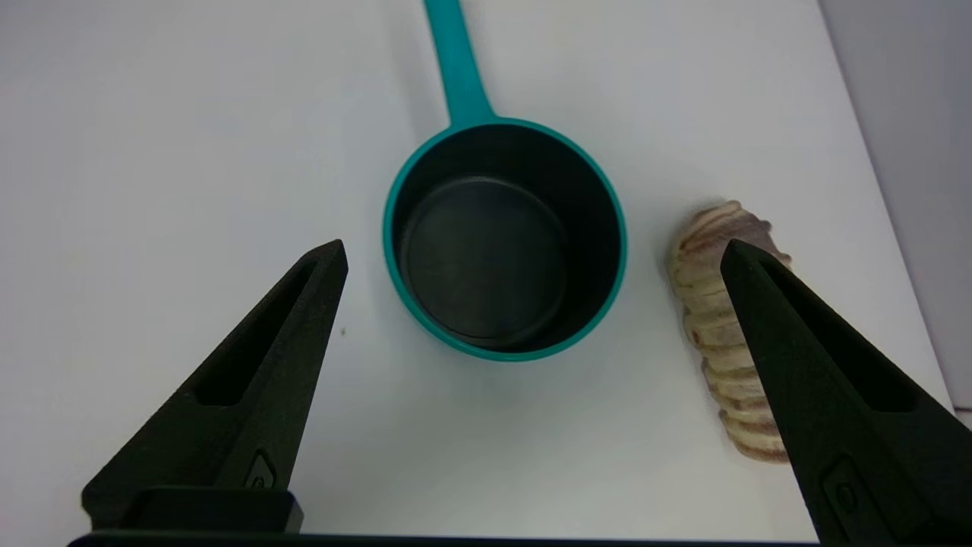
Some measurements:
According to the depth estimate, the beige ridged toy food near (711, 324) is 0.280 m from the camera.
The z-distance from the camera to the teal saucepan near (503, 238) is 0.285 m.
